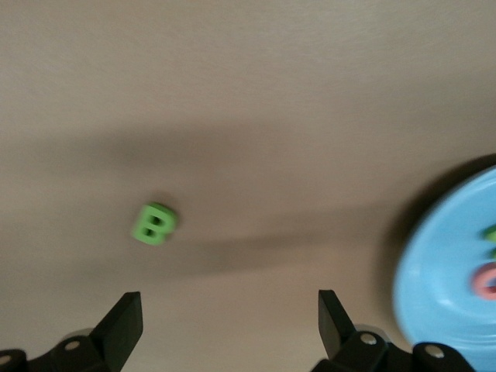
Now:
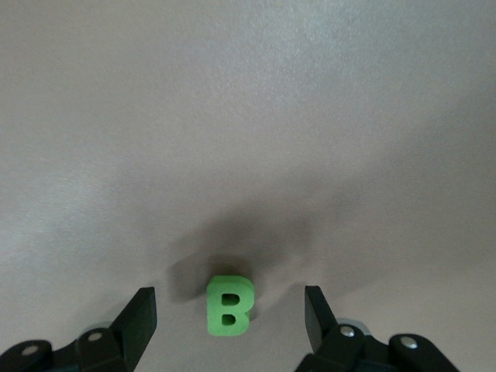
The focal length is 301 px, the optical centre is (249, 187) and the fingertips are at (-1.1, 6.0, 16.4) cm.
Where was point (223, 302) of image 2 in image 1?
[148, 219]
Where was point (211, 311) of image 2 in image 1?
[138, 222]
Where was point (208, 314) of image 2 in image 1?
[135, 222]
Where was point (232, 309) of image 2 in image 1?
[153, 227]
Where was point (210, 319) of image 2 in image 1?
[135, 227]
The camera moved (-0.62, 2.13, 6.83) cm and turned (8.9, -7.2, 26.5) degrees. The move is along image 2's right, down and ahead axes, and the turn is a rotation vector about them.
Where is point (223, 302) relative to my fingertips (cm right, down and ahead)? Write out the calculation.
Same point in image 1: (148, 219)
Lens distortion: small
With the camera's turn undone = (148, 219) rotated by (-8.9, 7.2, -26.5) degrees = (220, 298)
Disparity in y = 298 - 302 = -4 px, too small to triangulate
Depth ~ 15.9 cm
Right of the camera = (x - centre x) * depth / focal length = (223 - 249) * 15.9 / 301 = -1.4 cm
Down from the camera = (y - centre y) * depth / focal length = (302 - 187) * 15.9 / 301 = 6.1 cm
From the fingertips = (right, down, depth) - fingertips = (-1.4, 6.1, 15.9) - (-1.1, 6.0, 16.4) = (-0.3, 0.1, -0.5) cm
Would closing now pinch that exact spot? yes
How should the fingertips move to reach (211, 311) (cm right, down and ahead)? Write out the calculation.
Same point in image 1: (138, 222)
Lens distortion: small
With the camera's turn undone = (138, 222) rotated by (-8.9, 7.2, -26.5) degrees = (212, 305)
Disparity in y = 305 - 311 = -6 px, too small to triangulate
Depth ~ 15.8 cm
Right of the camera = (x - centre x) * depth / focal length = (211 - 249) * 15.8 / 301 = -2.0 cm
Down from the camera = (y - centre y) * depth / focal length = (311 - 187) * 15.8 / 301 = 6.5 cm
From the fingertips = (right, down, depth) - fingertips = (-2.0, 6.5, 15.8) - (-1.1, 6.0, 16.4) = (-0.9, 0.5, -0.6) cm
Would closing now pinch that exact spot? yes
